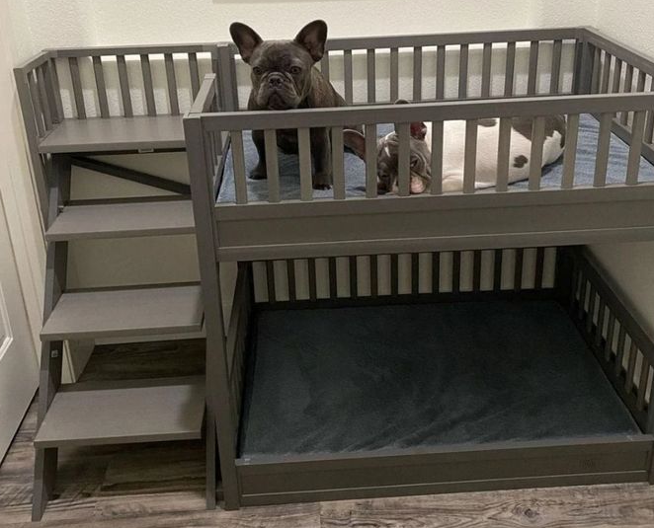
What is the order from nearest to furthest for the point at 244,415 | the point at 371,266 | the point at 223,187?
the point at 223,187 → the point at 244,415 → the point at 371,266

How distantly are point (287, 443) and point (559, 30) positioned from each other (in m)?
1.52

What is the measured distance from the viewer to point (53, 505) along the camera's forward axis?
1.98m

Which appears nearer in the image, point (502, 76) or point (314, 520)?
point (314, 520)

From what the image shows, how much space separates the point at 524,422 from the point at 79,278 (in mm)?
1550

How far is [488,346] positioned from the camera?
2.42 m

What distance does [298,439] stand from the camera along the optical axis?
201 centimetres

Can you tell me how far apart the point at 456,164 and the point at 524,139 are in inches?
8.2

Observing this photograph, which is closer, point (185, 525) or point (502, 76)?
point (185, 525)

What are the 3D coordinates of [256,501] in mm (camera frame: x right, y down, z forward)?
(-185, 625, 1938)

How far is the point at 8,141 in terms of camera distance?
6.92ft

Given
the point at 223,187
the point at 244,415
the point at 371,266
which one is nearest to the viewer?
the point at 223,187

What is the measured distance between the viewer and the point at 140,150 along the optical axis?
216 cm

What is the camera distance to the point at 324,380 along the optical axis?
7.52 ft

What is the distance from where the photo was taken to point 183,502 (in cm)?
197

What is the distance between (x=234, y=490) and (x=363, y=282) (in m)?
0.99

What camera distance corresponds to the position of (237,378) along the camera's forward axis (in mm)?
2087

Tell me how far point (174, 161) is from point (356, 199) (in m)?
1.01

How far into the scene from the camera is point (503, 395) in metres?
2.18

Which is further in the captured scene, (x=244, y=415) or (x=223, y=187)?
(x=244, y=415)

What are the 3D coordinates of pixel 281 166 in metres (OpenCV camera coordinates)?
(-0.13, -0.27, 2.01)

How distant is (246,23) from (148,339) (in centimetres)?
119

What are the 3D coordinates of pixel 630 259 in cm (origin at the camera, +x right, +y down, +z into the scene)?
(88, -1, 212)
